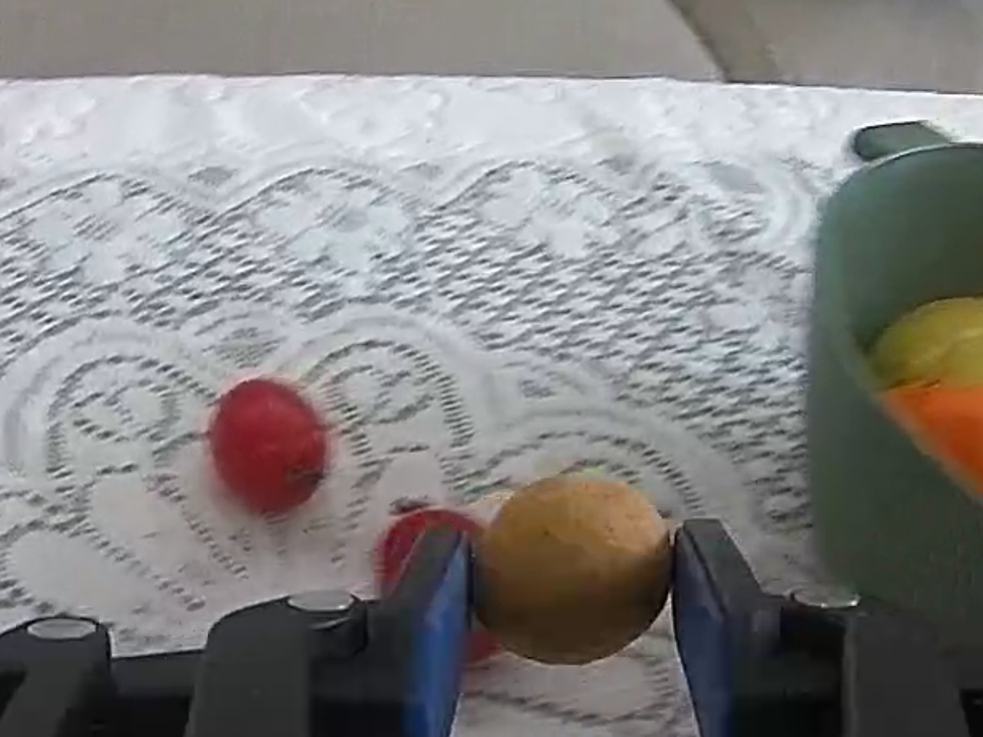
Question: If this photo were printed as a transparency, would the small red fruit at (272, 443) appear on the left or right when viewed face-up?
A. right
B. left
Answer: B. left

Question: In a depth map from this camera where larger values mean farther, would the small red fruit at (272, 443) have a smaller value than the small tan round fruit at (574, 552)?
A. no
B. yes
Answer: A. no

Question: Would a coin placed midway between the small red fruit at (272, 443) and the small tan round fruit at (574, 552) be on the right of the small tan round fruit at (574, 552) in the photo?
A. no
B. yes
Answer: A. no

